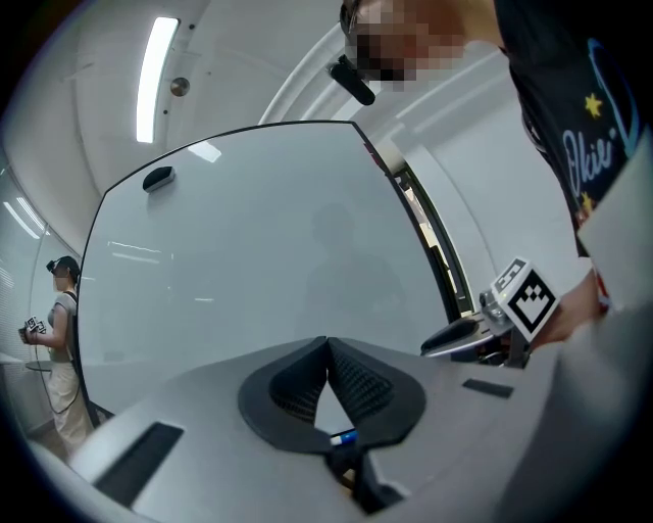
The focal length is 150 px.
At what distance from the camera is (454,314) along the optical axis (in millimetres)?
291

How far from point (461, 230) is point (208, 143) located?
0.99 meters

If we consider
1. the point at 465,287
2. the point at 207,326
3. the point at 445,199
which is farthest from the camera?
the point at 465,287

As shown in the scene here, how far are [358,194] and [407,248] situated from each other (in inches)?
7.12

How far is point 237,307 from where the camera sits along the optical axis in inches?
10.29

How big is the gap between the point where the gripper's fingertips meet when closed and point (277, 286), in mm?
200

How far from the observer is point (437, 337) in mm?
198

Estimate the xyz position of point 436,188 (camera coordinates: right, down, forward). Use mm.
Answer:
(461, -302, 527)

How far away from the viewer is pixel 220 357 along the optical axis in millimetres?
228

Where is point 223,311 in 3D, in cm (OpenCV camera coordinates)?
(-19.5, 9.7, 25.6)

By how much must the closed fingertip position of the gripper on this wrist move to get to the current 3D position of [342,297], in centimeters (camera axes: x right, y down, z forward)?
(2.4, 1.8, 17.9)

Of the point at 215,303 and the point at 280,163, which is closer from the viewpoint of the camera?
the point at 215,303

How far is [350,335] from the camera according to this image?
0.882 feet

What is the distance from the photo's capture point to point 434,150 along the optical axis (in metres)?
0.54

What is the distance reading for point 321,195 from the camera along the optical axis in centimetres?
35.6

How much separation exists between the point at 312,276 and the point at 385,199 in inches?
10.82

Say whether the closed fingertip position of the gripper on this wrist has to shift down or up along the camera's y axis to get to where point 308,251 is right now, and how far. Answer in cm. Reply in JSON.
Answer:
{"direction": "up", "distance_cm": 7.1}

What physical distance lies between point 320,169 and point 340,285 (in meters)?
0.31

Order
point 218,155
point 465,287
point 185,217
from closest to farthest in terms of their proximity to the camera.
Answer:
point 185,217 → point 218,155 → point 465,287

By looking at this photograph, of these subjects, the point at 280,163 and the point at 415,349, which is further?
the point at 280,163

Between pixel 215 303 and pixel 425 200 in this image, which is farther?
pixel 425 200

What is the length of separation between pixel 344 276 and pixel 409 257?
0.16 metres

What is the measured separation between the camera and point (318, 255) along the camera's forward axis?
1.016 feet

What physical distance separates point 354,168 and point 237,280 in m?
0.42

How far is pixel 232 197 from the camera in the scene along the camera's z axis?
330mm

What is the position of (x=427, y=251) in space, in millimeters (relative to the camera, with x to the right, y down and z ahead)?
(249, -22, 338)

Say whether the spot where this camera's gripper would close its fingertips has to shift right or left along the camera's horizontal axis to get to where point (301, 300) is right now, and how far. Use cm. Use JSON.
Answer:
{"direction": "left", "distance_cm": 5.3}
